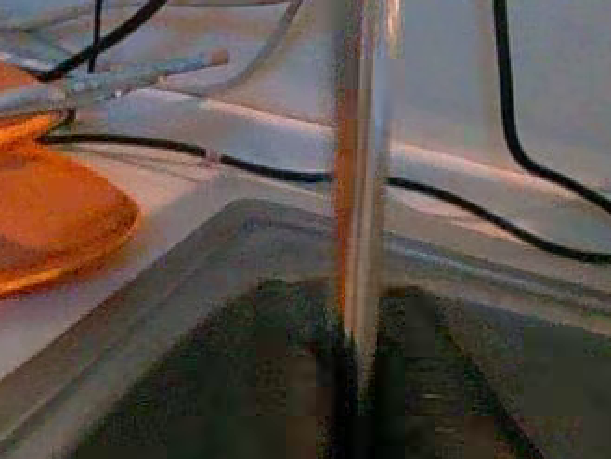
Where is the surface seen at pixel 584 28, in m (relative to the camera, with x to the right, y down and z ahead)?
(0.147, -0.106, 0.400)

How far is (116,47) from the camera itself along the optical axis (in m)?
0.450

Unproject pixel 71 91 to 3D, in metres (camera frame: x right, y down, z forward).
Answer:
(-0.099, -0.058, 0.314)

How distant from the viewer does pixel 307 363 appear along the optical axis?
0.072 metres

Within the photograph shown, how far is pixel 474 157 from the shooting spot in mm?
441

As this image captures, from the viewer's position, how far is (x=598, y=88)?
408 mm

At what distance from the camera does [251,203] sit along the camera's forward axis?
409 mm

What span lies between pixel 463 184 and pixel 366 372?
0.375 metres

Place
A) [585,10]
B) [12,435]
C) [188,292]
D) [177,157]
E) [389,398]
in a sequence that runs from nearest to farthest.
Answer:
[389,398] < [12,435] < [188,292] < [585,10] < [177,157]

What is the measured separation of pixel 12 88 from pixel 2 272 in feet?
0.342

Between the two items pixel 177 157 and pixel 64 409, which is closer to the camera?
pixel 64 409

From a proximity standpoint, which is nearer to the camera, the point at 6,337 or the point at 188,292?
the point at 6,337

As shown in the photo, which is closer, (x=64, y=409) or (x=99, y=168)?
(x=64, y=409)

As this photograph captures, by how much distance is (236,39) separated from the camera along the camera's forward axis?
443 millimetres

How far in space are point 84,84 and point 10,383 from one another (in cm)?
14.0

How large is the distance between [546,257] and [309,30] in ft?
0.611

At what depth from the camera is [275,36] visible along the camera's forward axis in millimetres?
435

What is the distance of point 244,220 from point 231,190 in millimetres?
46

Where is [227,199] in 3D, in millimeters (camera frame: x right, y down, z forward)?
(-44, -16, 414)

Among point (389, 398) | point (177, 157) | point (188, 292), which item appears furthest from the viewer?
point (177, 157)

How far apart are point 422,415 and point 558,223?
38.0 centimetres

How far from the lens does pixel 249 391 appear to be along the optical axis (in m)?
0.068

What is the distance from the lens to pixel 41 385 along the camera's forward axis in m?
0.231
